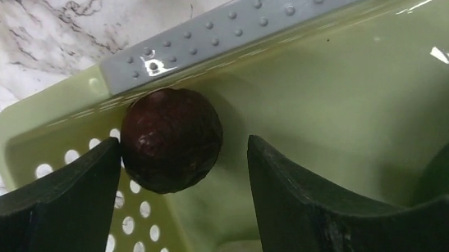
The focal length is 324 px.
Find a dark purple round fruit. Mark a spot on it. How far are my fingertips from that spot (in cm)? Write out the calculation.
Where the fingertips would meet: pixel (184, 143), depth ≈ 14.9 cm
Dark purple round fruit: pixel (170, 139), depth ≈ 11.8 cm
Ahead = object depth − fingertip depth = 11.8 − 14.9 = -3.1 cm
Right of the fingertips ≈ -0.3 cm
Down from the fingertips ≈ -0.5 cm
Distance = √(ahead² + right² + down²) = √((-3.1)² + (-0.3)² + (-0.5)²) = 3.2 cm
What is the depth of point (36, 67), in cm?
21.8
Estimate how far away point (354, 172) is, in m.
0.15
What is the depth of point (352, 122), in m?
0.15
